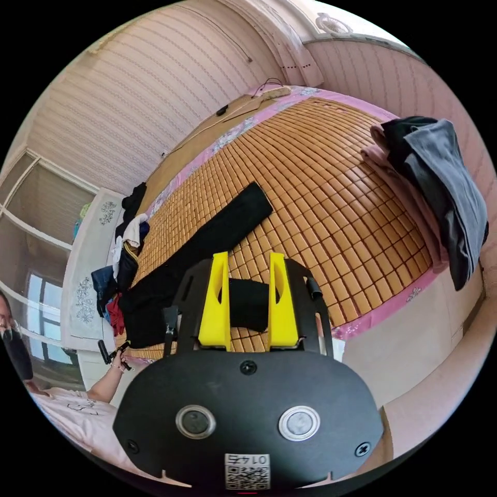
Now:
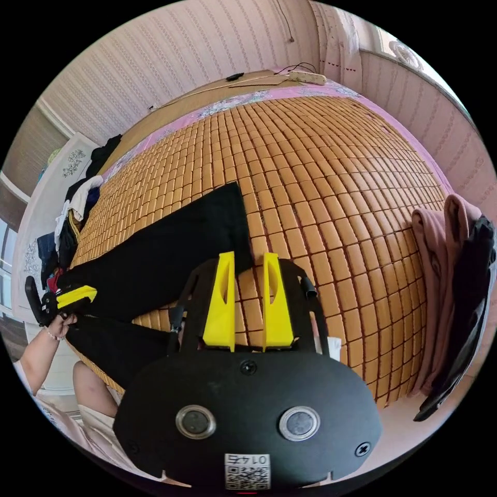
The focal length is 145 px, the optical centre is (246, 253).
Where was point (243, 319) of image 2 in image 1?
[278, 239]
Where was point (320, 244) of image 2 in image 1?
[307, 191]
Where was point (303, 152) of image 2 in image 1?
[287, 152]
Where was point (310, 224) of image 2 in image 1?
[300, 185]
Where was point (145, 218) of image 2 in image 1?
[204, 219]
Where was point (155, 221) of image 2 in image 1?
[212, 217]
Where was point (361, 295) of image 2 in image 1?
[339, 206]
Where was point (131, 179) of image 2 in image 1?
[180, 204]
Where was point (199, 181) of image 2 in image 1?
[234, 188]
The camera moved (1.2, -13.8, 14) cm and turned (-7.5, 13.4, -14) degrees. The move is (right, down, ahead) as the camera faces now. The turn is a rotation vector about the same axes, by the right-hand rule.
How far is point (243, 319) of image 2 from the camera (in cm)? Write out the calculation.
In image 1: (278, 239)
Lens distortion: small
Corrected for the turn = (278, 239) rotated by (7.5, -13.4, 14) degrees = (249, 224)
Parallax in y = 224 − 319 = -95 px
Pixels from centre = 224 − 253 = -29 px
Depth = (focal length × move down − pixels from centre × move ahead) / parallax = (145 × (-13.8) − (-29) × 14) / (-95) = (-2001 − (-406)) / (-95) = -1595 / (-95) = 16.8 cm
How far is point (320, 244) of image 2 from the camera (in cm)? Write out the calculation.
In image 1: (307, 191)
Lens distortion: too large to triangulate
Depth by eye ≈ 16.4 cm
